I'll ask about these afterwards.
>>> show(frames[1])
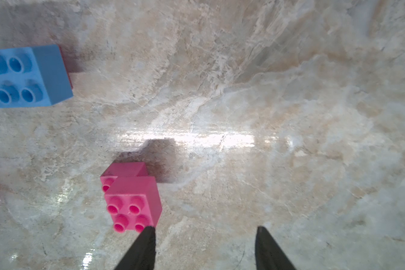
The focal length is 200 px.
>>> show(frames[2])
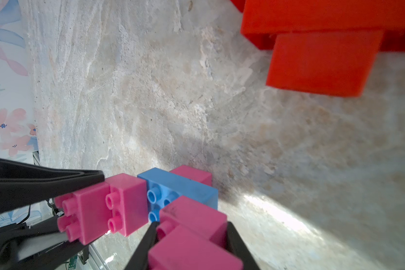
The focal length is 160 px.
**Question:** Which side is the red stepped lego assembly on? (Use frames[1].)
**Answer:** Left.

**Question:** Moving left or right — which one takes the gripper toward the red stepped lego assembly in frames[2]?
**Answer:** Right.

